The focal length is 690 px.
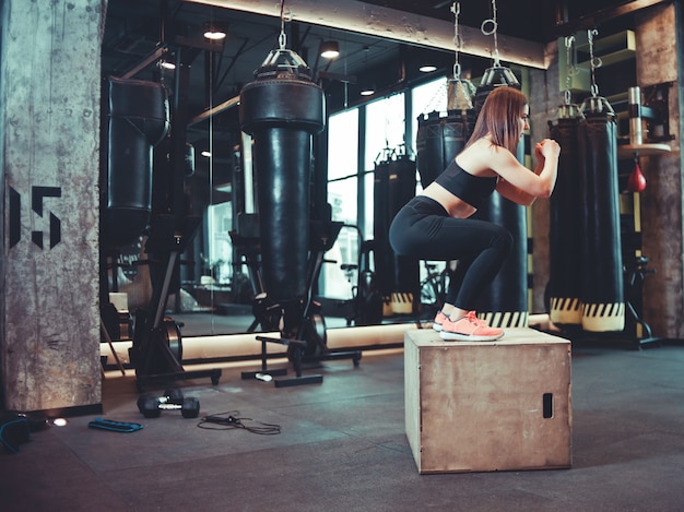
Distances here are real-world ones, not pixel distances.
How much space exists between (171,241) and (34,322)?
1197mm

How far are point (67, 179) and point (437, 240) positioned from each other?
2274 millimetres

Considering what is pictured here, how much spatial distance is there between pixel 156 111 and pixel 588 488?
3.31m

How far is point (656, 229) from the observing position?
7.25 m

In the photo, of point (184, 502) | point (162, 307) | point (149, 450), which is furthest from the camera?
point (162, 307)

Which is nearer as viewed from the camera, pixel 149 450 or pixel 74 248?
pixel 149 450

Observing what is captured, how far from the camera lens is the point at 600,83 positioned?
8.16m

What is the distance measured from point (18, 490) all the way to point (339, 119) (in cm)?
528

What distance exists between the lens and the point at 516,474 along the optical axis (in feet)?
9.01

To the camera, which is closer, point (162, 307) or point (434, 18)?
point (162, 307)

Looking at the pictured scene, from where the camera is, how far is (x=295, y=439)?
3.36 metres

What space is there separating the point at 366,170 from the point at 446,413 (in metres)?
4.76

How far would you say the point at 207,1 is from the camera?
19.4 feet

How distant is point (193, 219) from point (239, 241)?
0.68 m

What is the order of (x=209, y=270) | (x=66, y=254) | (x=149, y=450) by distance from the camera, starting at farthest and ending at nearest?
(x=209, y=270) > (x=66, y=254) > (x=149, y=450)

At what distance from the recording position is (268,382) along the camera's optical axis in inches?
203

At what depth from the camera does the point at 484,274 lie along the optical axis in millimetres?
2965

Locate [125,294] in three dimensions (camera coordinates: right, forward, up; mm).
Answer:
(-1766, 5602, -311)

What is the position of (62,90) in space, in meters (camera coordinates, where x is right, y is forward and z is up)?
(-1.61, 3.97, 0.96)

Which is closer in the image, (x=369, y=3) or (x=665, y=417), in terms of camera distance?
(x=665, y=417)

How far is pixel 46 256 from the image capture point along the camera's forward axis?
3.91m

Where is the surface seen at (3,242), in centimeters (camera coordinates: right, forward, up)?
(-190, 386, 7)

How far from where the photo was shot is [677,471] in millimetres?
2725
